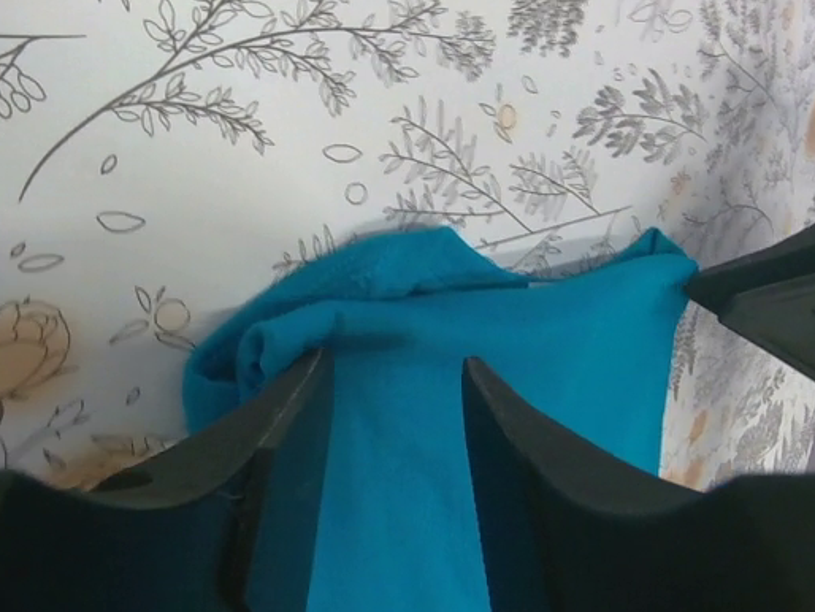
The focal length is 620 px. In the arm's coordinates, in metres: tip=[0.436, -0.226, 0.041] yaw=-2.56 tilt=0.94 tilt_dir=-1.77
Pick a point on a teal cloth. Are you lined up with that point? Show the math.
Teal cloth: at (405, 305)
Going straight down, the gripper lands at: (356, 351)
Offset right in the picture ~ 0.016 m
Offset up in the picture ~ 0.008 m
Picture right, in the arm's axes = (cos(yaw), sin(yaw)) = (cos(-2.56), sin(-2.56)) = (-0.836, -0.549)
Picture up, in the arm's axes = (-sin(yaw), cos(yaw)) = (0.549, -0.836)
Move = offset right * picture right + offset up * picture up = 0.016 * (-0.836, -0.549) + 0.008 * (0.549, -0.836) = (-0.009, -0.015) m
Goal = tip + move = (0.436, -0.226) + (-0.009, -0.015) = (0.427, -0.241) m
Length of the move = sqrt((-0.009)**2 + (-0.015)**2) = 0.017 m
Lined up (within 0.02 m)? 0.017 < 0.02, so yes
